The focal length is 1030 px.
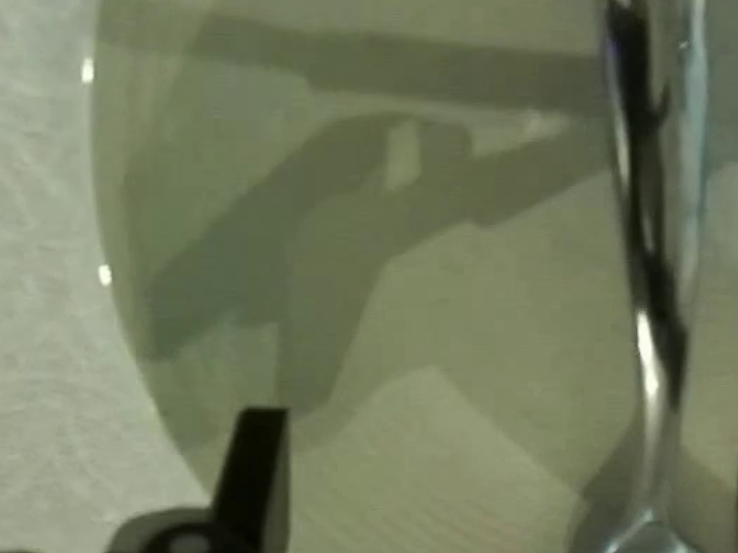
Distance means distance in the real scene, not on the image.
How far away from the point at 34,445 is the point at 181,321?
53mm

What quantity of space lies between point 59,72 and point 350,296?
58mm

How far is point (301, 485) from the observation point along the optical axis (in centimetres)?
17.2

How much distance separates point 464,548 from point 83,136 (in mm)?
97

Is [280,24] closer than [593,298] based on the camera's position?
Yes

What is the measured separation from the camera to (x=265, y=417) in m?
0.148

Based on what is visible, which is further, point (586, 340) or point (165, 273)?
point (586, 340)

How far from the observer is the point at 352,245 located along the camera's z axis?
16.9 centimetres

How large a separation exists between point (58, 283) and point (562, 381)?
0.090 m

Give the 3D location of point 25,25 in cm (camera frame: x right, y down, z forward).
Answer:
(-5.3, -3.9, 16.1)

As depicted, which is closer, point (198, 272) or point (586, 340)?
point (198, 272)

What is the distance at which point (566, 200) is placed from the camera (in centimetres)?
17.2

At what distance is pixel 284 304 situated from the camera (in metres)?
0.167

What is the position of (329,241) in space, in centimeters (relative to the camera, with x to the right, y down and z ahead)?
(-0.6, -0.6, 16.8)

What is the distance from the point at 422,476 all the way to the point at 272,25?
0.080 meters

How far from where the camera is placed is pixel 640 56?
0.162 meters

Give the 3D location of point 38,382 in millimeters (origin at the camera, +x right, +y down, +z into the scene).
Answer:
(-60, 19, 185)

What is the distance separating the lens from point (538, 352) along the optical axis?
18.0cm

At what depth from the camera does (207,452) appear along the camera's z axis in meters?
0.163

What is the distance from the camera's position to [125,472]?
19.3 centimetres

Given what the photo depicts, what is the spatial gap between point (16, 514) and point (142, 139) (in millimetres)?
89
